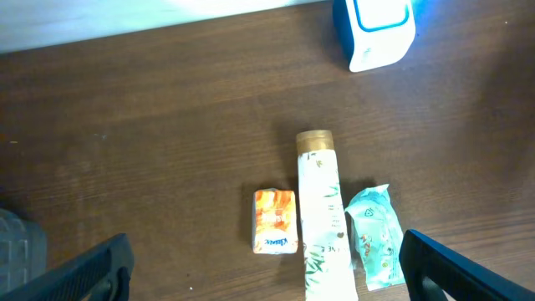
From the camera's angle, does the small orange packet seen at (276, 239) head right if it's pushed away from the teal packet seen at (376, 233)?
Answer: No.
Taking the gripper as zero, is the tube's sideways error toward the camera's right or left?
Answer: Right.
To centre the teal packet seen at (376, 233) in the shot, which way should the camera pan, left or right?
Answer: Right.
